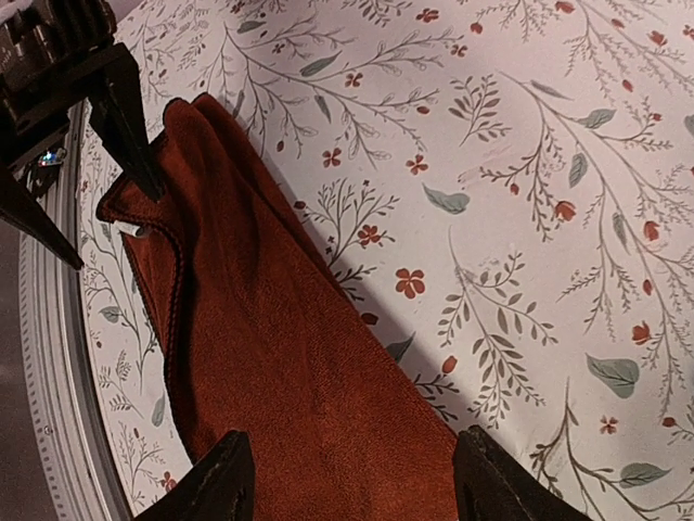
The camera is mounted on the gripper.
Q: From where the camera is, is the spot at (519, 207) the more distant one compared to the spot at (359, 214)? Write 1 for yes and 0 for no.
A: 0
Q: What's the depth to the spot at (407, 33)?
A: I'd say 232 millimetres.
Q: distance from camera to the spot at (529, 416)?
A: About 158 millimetres.
